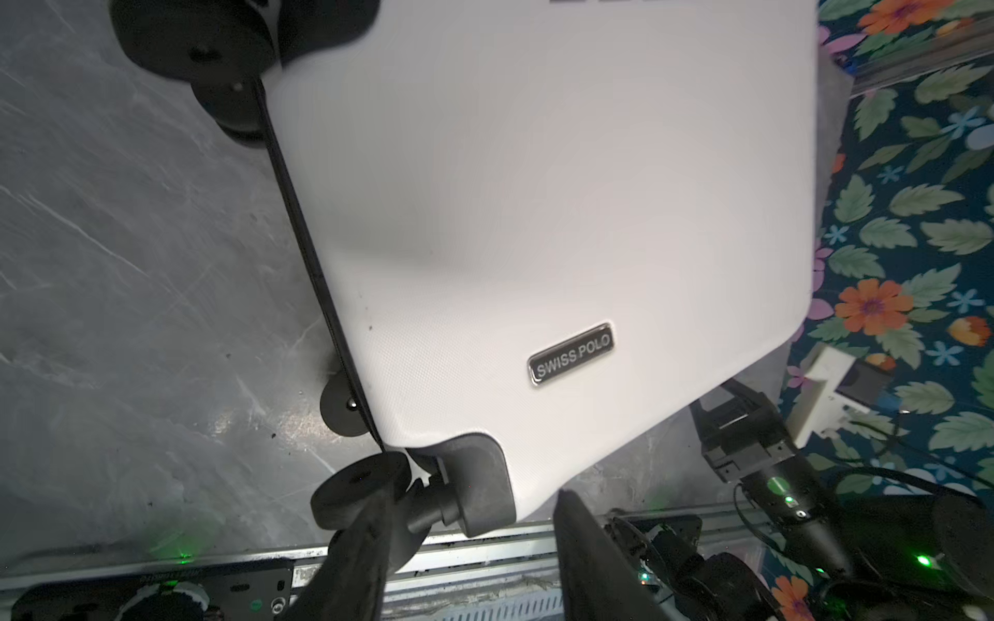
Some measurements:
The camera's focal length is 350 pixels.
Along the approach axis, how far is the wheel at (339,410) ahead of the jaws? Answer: Around 191 millimeters.
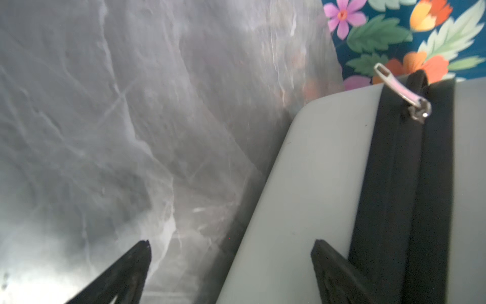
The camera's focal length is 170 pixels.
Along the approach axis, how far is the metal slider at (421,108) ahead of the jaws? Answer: Around 49 millimeters.
